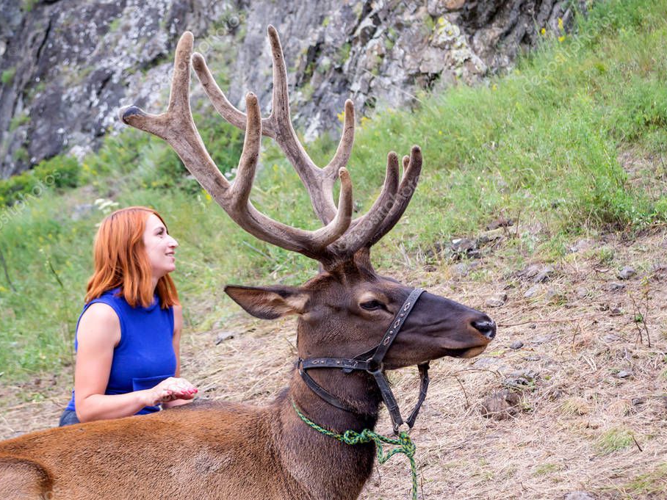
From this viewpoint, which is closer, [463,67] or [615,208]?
[615,208]

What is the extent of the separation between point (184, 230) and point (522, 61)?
4.94m

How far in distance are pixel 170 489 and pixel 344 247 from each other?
140 cm

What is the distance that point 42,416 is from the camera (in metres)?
6.35

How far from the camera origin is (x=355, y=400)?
3.45 metres

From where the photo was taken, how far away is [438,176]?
790cm

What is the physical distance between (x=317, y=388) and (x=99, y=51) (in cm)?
1514

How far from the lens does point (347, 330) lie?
3.55 meters

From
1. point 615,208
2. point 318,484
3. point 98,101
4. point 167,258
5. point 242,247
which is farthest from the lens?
point 98,101

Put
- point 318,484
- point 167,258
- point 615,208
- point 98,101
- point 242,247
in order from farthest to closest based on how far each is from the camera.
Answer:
point 98,101
point 242,247
point 615,208
point 167,258
point 318,484

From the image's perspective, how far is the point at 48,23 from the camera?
1796 centimetres

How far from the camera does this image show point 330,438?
136 inches

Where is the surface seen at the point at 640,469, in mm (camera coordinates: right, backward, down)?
(1496, -3530, 1069)

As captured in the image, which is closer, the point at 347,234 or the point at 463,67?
the point at 347,234

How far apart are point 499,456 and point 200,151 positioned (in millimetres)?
2390

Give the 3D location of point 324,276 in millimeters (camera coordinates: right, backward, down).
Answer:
(-46, -3691, 134)

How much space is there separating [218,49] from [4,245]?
5.26m

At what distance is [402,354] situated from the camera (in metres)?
3.50

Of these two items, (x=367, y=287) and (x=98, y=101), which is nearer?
(x=367, y=287)

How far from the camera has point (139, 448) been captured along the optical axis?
137 inches

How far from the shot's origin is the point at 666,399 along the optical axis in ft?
13.2

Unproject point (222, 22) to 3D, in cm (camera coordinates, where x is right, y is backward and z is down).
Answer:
(-218, -1443, -449)

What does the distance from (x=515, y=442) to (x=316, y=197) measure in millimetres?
1885
